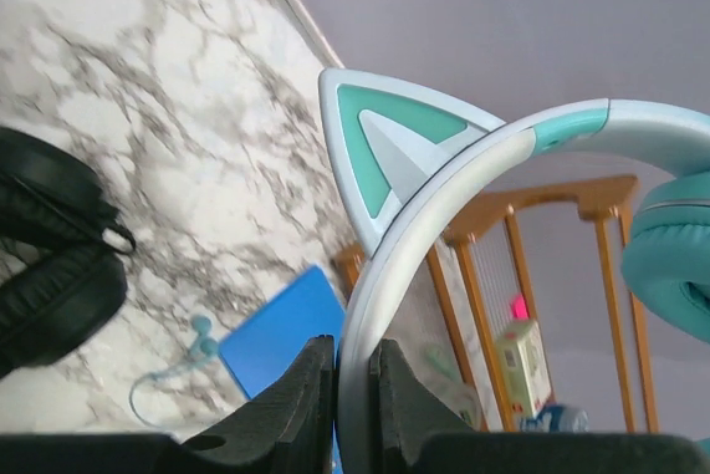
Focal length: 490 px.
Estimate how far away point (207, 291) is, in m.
0.47
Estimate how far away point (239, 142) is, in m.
0.50
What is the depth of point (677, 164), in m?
0.15
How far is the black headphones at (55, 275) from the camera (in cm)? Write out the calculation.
True size: about 13.2 cm
Endpoints: (55, 148), (55, 361)
Size in pixels = 361 - 148 = 213 px
Depth = focal length * true size / size in pixels = 490 * 13.2 / 213 = 30.4 cm
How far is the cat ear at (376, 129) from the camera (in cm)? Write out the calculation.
True size: about 4.3 cm
Endpoints: (322, 74), (427, 181)
Size in pixels = sqrt((427 - 322)^2 + (181 - 74)^2) = 150 px
Depth = focal length * true size / size in pixels = 490 * 4.3 / 150 = 14.0 cm
